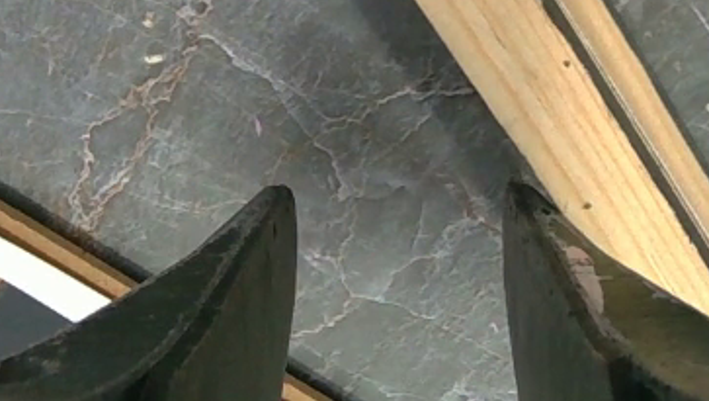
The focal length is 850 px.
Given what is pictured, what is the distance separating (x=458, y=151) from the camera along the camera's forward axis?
14.8cm

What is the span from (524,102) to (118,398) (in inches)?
3.37

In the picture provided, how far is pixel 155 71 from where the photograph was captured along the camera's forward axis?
0.501 ft

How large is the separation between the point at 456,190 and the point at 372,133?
0.060ft

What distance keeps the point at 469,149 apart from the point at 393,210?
0.065 feet

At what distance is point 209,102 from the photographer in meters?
0.154

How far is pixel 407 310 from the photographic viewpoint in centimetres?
17.0

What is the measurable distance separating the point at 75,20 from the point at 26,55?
0.53 inches

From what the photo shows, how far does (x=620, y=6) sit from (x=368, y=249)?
66 mm

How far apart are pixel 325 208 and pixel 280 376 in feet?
0.132

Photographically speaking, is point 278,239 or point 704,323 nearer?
point 704,323

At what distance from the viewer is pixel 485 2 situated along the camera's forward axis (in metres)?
0.125

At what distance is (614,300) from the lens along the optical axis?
0.093 m

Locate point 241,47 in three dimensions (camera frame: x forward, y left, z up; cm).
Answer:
(14.6, 1.9, 2.7)

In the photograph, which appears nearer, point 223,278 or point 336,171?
point 223,278

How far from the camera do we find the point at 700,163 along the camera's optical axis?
0.138m

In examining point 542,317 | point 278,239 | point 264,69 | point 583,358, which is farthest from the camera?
point 264,69

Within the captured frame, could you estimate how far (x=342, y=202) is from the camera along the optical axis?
0.523 feet

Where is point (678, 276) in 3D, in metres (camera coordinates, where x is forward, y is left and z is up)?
(0.145, -0.056, -0.013)

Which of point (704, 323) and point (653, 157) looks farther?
point (653, 157)

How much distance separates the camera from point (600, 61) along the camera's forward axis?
129 millimetres

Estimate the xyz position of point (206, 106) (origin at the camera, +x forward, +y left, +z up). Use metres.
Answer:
(0.154, 0.027, 0.017)

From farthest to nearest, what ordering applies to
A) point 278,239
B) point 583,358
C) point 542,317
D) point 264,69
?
point 264,69 > point 278,239 > point 542,317 > point 583,358
